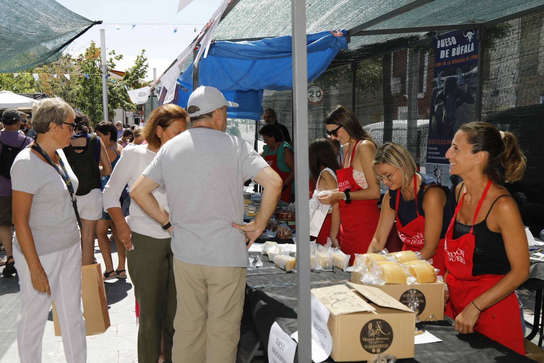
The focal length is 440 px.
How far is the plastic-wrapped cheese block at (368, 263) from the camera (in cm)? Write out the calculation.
Opposite edges: (353, 263), (388, 260)
Actual size ≈ 17.1 cm
Size in pixels = √((388 - 353)² + (263 - 260)²) = 35 px
Depth = focal length · actual size / size in pixels = 440 · 17.1 / 35 = 215.0 cm
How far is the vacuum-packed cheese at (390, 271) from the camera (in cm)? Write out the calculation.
Opposite edges: (379, 273), (406, 273)
Actual size ≈ 11.8 cm
Size in pixels = 406 - 379 = 27 px
Depth = focal length · actual size / size in pixels = 440 · 11.8 / 27 = 192.3 cm
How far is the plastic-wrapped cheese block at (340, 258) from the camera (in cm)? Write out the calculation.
Opposite edges: (338, 249), (338, 269)
Actual size ≈ 12.0 cm
Size in pixels = 269 - 249 = 20 px
Depth = focal length · actual size / size in pixels = 440 · 12.0 / 20 = 264.0 cm
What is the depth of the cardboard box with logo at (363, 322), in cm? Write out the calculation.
Opposite edges: (311, 289), (413, 356)
Actual size ≈ 43.4 cm
Size in pixels = √((413 - 311)² + (356 - 289)²) = 122 px
Depth = focal length · actual size / size in pixels = 440 · 43.4 / 122 = 156.5 cm
